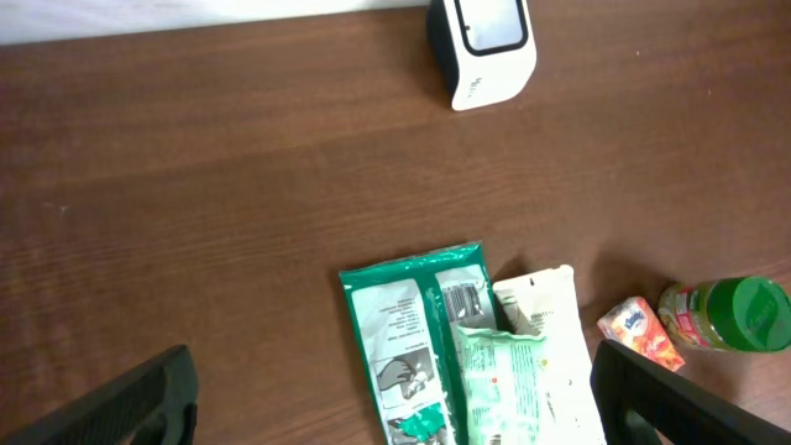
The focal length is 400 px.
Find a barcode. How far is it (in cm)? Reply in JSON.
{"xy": [462, 303], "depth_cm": 37.5}
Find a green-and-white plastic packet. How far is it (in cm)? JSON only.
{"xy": [537, 296], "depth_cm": 37.6}
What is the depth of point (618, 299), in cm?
42.4
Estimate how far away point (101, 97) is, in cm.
37.4
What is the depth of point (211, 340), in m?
0.340
